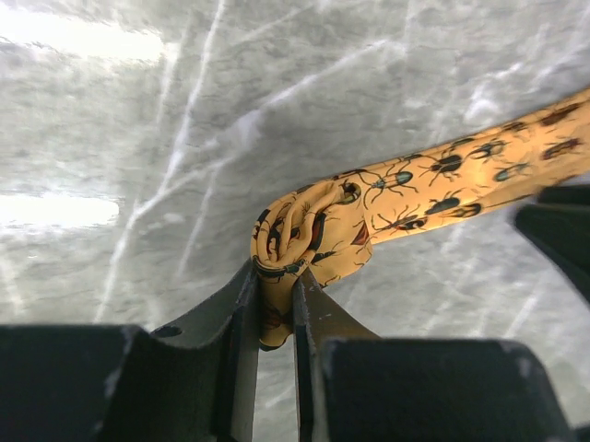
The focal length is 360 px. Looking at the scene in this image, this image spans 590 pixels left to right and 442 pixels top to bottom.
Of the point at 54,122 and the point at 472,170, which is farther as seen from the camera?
the point at 472,170

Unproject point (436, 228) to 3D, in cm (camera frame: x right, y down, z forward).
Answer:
(9.0, 0.3, 22.7)

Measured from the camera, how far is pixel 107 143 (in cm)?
15.5

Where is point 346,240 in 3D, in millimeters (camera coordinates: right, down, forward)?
(23, 8, 156)

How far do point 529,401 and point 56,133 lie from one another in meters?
0.175

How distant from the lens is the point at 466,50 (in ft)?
0.637

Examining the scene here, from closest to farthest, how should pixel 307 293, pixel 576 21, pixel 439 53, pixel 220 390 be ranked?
1. pixel 220 390
2. pixel 307 293
3. pixel 439 53
4. pixel 576 21

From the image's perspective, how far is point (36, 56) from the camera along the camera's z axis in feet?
0.454

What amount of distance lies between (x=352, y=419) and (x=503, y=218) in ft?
0.833

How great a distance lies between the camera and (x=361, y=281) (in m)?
0.221

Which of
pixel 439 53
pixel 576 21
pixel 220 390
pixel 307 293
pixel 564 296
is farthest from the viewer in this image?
pixel 564 296

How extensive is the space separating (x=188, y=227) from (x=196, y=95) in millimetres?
63

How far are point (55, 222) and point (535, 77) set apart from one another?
27.1 cm

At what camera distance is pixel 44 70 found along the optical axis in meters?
0.140

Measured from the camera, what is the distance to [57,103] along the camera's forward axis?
14.5 centimetres

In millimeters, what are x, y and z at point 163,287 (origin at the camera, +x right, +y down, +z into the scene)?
(-66, 33, 183)

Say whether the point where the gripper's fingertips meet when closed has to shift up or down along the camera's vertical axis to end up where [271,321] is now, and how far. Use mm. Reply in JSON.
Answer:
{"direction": "down", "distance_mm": 19}

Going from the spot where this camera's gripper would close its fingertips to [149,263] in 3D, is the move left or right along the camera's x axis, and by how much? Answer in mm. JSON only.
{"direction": "left", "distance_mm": 65}

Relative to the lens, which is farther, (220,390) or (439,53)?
(439,53)

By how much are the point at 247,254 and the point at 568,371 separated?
331mm

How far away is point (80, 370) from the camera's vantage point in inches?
1.25

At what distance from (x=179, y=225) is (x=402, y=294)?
14.7 centimetres

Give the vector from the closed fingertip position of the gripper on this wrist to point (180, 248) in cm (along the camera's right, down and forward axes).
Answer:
(-5.1, -0.5, 3.0)

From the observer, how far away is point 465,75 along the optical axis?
19.9 centimetres

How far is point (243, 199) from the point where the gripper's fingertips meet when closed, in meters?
0.048

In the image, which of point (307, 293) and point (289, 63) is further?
point (289, 63)

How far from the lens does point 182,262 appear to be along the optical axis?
18.3 centimetres
